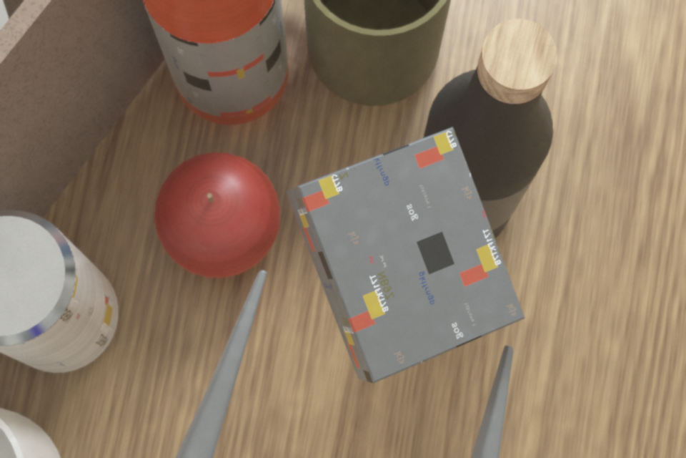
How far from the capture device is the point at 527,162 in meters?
0.544

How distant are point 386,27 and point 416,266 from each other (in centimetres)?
28.6

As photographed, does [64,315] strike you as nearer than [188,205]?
Yes

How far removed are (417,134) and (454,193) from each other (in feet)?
0.784

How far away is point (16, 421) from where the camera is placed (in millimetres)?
614

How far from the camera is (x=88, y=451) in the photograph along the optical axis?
660 millimetres

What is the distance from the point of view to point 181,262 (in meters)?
0.644

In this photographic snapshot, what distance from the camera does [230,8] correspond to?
1.823ft

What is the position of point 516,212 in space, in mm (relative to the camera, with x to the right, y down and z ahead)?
(102, -10, 693)

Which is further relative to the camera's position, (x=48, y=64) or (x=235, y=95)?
(x=235, y=95)

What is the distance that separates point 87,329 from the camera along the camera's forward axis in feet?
2.009

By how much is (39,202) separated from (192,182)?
10.1 cm

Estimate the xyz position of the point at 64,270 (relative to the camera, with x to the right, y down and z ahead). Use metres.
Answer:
(-0.132, 0.020, 0.559)

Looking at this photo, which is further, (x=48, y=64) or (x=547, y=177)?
(x=547, y=177)

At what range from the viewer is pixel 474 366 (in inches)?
26.44

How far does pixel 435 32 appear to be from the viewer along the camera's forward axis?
2.086ft

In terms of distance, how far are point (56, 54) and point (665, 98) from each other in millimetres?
360
